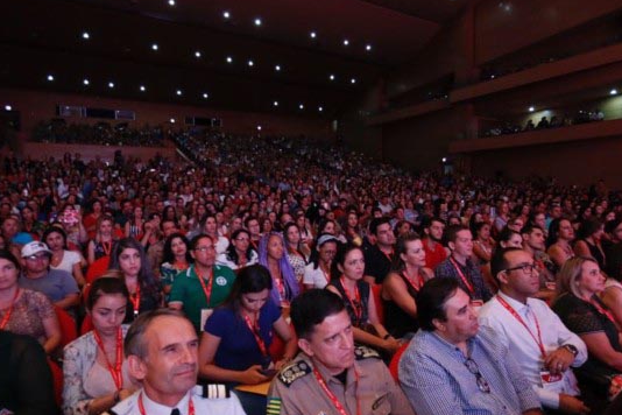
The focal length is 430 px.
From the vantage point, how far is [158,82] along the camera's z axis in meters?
22.9

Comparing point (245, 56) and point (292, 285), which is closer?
point (292, 285)

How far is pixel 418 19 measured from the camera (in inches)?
749

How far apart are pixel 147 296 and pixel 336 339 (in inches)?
86.0

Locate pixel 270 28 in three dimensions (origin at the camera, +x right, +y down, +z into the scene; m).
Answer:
(-1.69, -7.55, 18.23)

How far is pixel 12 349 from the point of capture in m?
1.89

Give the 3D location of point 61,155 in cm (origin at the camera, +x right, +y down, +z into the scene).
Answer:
(-1045, -217, 1812)

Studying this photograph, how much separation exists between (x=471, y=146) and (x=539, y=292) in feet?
51.5

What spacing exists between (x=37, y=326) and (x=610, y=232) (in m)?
6.76

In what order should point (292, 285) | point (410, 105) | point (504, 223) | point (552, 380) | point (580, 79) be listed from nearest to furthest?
point (552, 380)
point (292, 285)
point (504, 223)
point (580, 79)
point (410, 105)

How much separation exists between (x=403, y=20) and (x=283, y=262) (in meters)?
17.2

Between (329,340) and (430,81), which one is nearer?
(329,340)

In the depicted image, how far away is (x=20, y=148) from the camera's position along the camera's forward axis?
1766 centimetres

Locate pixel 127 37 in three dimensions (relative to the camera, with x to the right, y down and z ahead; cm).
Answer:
(-781, -722, 1848)

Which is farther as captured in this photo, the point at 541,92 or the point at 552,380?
the point at 541,92

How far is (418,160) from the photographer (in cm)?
2244

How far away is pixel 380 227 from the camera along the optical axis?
4.72 m

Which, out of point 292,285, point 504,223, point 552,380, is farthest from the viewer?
point 504,223

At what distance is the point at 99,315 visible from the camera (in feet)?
7.27

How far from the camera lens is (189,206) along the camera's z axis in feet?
28.6

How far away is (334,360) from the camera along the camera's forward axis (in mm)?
1734

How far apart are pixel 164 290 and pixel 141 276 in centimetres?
34

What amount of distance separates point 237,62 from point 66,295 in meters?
20.1
